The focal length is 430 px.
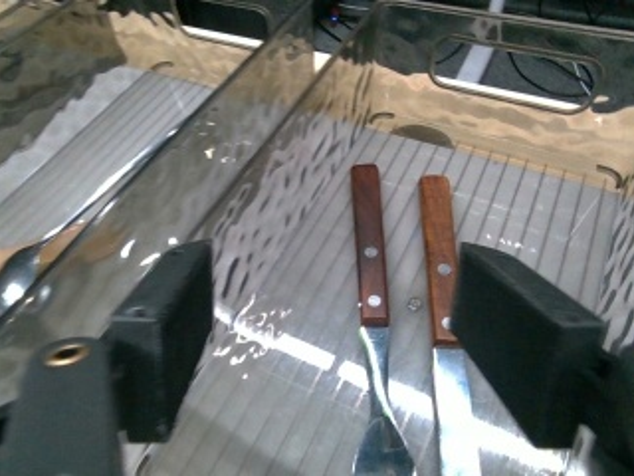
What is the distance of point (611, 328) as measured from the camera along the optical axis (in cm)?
18.4

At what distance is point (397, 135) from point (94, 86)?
22.0cm

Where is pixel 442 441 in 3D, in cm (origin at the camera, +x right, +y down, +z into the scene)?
(5.0, 8.1, 17.4)

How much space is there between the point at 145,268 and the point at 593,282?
0.210 meters

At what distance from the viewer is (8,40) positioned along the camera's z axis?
259mm

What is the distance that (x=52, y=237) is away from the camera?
22.8cm

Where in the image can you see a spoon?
(20,278)

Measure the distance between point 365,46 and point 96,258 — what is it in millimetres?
178

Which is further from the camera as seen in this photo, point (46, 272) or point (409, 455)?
point (409, 455)

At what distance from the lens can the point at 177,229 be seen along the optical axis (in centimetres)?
20.3

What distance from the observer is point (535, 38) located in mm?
216

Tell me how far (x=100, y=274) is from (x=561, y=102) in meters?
0.242

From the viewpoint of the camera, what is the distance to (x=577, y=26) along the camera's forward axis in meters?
0.205

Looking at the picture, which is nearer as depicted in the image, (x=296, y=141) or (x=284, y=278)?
(x=296, y=141)

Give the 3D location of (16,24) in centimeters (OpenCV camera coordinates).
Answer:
(-19.7, -14.0, 26.9)

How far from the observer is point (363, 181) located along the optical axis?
0.798ft

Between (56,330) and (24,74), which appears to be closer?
(56,330)

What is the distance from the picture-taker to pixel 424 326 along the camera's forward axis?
0.204 meters
